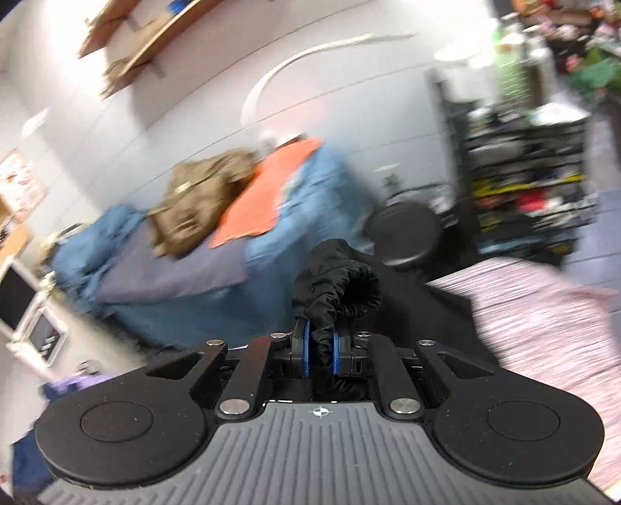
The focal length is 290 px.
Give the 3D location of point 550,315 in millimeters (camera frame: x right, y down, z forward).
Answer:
(330, 90, 301)

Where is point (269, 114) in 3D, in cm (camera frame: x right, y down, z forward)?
(-20.8, -61.2, 119.0)

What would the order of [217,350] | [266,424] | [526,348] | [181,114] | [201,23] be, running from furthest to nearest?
1. [181,114]
2. [201,23]
3. [526,348]
4. [217,350]
5. [266,424]

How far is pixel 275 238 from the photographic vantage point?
79.9 cm

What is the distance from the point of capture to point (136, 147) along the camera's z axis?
4.798 feet

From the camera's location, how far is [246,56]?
98.8 centimetres

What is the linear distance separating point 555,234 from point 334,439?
33.82 inches

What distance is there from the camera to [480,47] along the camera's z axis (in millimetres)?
479

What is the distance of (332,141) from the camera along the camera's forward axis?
1232mm

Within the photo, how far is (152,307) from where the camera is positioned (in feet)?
3.89

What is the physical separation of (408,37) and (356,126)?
1.484 ft

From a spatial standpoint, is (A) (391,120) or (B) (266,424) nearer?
(B) (266,424)

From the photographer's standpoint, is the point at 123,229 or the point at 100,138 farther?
the point at 123,229

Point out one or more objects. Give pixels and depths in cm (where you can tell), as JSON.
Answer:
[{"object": "pinkish patterned cover", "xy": [551, 326], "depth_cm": 28.9}, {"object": "orange cloth", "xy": [268, 194], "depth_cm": 89.4}, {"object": "black round stool", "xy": [406, 237], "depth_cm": 96.3}, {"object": "tan bag", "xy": [198, 202], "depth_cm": 108.7}, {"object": "cluttered black wire shelf", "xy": [524, 171]}]

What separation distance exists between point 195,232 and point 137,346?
1147 mm

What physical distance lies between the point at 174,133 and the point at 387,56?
1138mm

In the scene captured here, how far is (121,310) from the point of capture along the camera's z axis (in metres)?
1.39

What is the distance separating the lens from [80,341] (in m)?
1.02
